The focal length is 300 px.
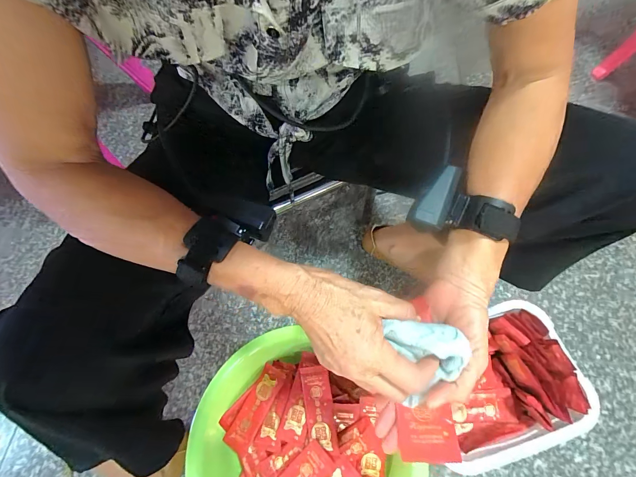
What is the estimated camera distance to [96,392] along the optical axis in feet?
0.868

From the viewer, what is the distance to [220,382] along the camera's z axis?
490mm

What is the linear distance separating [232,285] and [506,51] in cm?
31.3

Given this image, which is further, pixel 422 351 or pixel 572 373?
pixel 572 373

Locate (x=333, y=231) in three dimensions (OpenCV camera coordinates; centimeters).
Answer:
(3.4, -1.6, 69.3)

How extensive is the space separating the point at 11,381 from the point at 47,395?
0.028 metres

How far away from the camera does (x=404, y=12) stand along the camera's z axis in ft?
0.742

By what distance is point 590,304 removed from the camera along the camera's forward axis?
23.34 inches

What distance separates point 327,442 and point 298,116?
18.25 inches

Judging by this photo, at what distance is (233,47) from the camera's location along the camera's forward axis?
267mm

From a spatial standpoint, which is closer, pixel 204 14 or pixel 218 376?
pixel 204 14

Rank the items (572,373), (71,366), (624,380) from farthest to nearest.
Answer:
(624,380) > (572,373) > (71,366)

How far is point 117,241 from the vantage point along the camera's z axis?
0.247 m

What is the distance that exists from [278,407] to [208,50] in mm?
499

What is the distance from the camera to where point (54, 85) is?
266mm

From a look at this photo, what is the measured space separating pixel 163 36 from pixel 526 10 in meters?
0.271

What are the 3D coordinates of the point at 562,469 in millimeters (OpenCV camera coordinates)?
(394, 372, 491)

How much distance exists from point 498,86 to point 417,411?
317 millimetres

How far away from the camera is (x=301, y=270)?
0.251m

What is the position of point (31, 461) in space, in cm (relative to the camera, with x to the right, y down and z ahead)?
(-48.5, 37.8, 51.5)

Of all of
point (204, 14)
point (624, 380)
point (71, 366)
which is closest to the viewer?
point (204, 14)

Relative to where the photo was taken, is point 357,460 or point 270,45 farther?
point 357,460

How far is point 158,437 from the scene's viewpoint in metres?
0.315
